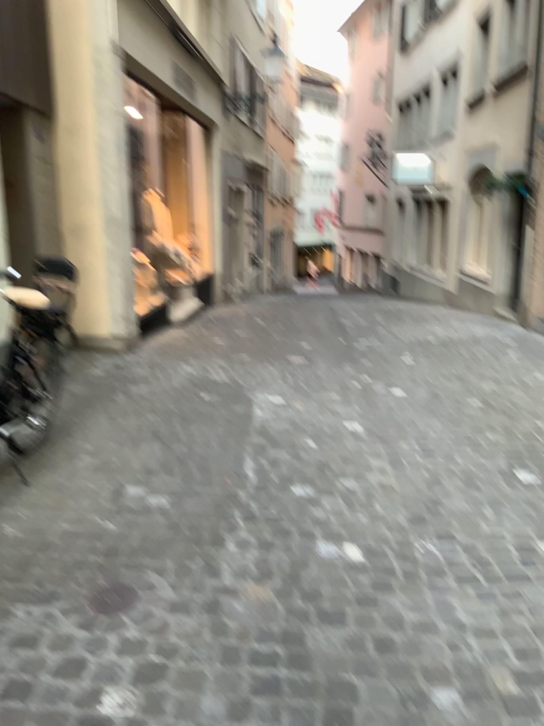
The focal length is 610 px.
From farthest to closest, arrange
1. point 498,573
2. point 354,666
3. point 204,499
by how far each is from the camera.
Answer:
point 204,499, point 498,573, point 354,666

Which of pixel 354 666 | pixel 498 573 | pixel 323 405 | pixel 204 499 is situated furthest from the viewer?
pixel 323 405

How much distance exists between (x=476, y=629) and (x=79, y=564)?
150 centimetres

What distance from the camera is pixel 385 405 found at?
4574 millimetres

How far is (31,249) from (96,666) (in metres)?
2.55

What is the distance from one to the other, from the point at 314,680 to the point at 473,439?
7.82 feet

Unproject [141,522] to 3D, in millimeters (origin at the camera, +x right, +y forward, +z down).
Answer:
(-590, 2717, 721)

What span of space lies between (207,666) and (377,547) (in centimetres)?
97

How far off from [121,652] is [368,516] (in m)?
1.32

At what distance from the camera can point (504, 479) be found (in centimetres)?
327

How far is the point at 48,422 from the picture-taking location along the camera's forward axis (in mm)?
3676

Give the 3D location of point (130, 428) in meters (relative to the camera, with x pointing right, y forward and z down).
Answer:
(-0.91, 3.87, 0.43)

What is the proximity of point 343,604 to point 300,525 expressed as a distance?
22.7 inches

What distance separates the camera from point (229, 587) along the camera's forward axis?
227cm

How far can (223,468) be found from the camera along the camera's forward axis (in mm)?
3328

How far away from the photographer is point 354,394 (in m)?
4.88

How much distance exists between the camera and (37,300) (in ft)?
10.2

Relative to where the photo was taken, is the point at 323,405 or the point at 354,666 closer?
the point at 354,666

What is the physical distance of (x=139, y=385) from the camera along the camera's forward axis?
480cm

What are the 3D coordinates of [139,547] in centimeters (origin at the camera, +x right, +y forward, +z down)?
(-56, 252, 77)

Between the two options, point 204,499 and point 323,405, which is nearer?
point 204,499

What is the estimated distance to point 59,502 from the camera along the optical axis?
9.43 ft
